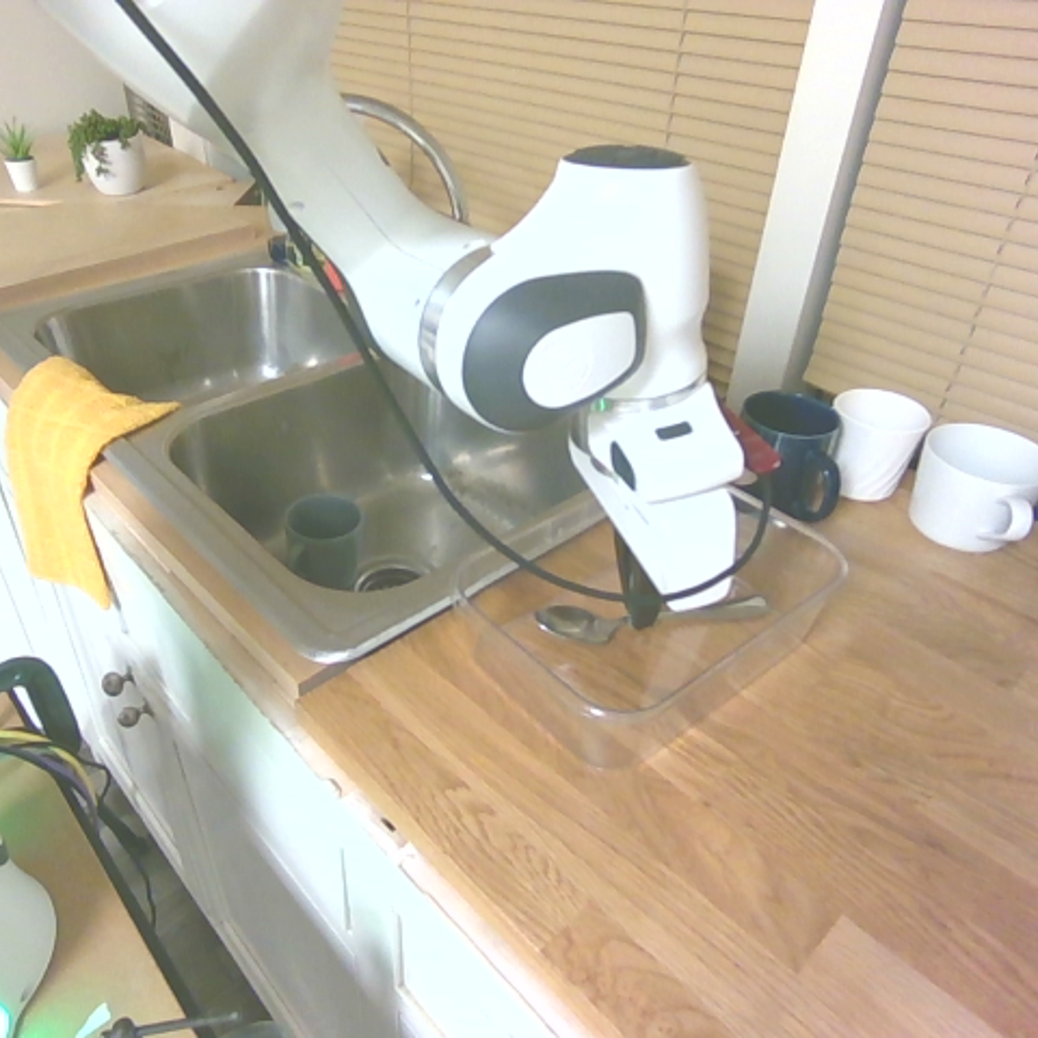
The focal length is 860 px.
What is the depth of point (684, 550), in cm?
49.0
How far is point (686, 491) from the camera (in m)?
0.479
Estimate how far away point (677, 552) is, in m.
0.490
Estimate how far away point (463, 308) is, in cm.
42.9
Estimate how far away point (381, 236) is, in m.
0.495
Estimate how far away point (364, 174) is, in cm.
46.8
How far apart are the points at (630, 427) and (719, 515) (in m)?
0.071
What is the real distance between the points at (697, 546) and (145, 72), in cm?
36.1
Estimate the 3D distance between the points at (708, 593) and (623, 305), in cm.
18.2
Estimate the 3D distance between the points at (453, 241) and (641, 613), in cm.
30.7
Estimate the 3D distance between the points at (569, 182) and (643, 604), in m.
0.309
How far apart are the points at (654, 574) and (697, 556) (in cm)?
4.3
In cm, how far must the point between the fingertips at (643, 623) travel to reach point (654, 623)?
1.1
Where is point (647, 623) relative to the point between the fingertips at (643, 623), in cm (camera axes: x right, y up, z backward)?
0.0, 0.1, 1.1
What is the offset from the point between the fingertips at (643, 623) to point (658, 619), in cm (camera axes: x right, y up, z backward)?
0.8, 0.5, 1.2
